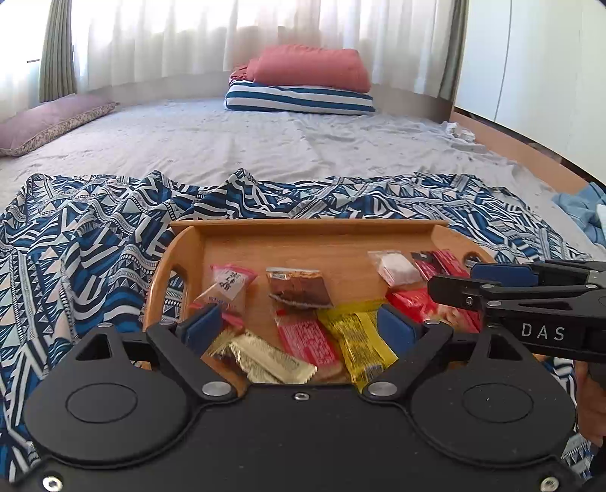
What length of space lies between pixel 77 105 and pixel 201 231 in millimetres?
1303

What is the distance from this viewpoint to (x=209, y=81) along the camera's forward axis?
49.80 inches

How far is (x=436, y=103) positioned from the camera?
1.500 m

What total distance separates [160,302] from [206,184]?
290 millimetres

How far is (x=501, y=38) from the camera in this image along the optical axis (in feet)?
2.697

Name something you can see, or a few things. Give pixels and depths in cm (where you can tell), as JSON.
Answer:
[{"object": "purple pillow", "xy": [49, 121]}, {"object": "red bar", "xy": [308, 339], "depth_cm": 21.3}, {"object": "patterned cloth", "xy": [94, 246], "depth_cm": 27.1}, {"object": "yellow packet", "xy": [358, 346], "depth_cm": 19.6}, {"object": "wooden tray", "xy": [303, 227], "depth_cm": 33.8}, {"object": "pink packet", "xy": [229, 286], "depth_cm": 22.7}]

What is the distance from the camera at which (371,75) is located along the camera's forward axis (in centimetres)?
136.4

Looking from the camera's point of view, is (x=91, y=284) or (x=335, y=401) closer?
(x=335, y=401)

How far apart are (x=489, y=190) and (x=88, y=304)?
31.30 inches

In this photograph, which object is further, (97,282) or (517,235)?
(517,235)

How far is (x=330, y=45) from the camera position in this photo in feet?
4.181

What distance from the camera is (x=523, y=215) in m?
0.503

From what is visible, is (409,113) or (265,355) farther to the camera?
(409,113)

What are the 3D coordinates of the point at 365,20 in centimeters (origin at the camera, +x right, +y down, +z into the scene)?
(35.1, -120.2, 118.8)

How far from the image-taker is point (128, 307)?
204 mm

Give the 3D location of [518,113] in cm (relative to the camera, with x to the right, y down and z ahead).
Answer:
(95.5, -55.3, 88.2)

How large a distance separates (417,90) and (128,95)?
1.668 m

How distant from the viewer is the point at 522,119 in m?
0.871
